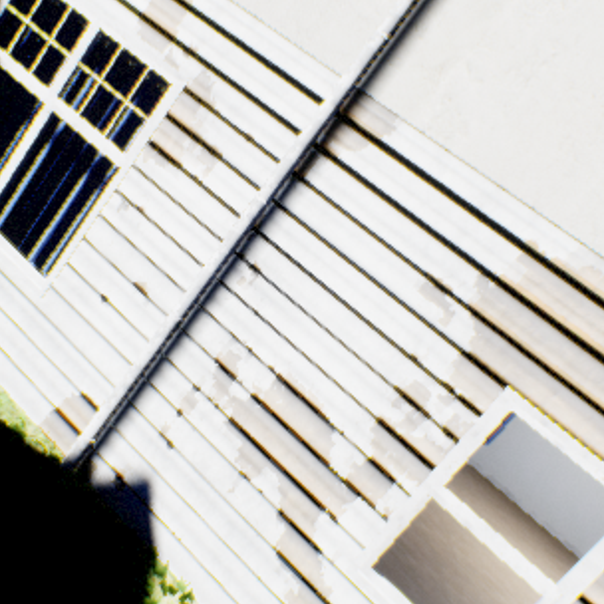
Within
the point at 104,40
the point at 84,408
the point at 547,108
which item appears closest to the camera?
the point at 547,108

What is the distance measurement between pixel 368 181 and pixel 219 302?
4.39ft

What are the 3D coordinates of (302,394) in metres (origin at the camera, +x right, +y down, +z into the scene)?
(-0.01, 0.62, 4.32)

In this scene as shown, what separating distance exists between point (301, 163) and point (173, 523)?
2725 millimetres

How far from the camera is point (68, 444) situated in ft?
16.0

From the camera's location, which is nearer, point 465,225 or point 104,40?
point 465,225

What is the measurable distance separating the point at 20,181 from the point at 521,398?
4421 millimetres

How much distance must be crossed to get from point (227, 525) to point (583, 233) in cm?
301

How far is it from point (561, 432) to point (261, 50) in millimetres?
3185

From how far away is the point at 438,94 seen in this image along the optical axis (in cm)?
410

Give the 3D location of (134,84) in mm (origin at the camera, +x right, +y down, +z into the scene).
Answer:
(-1386, -1787, 5107)

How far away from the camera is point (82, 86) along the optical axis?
17.4ft

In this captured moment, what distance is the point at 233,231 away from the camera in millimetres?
4354

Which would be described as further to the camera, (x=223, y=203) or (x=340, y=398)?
(x=223, y=203)

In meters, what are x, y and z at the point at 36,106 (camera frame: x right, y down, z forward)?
(-2.29, -1.69, 5.33)

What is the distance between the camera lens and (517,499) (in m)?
13.4

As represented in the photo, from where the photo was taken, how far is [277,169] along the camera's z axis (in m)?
4.27

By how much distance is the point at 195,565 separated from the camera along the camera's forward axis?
4.54m

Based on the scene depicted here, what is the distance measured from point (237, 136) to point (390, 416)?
7.25ft

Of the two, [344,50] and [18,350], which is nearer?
[344,50]

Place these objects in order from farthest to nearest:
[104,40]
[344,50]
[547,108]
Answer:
[104,40]
[344,50]
[547,108]

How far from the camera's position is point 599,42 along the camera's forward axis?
3.83 meters

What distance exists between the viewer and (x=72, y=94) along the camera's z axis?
529 centimetres
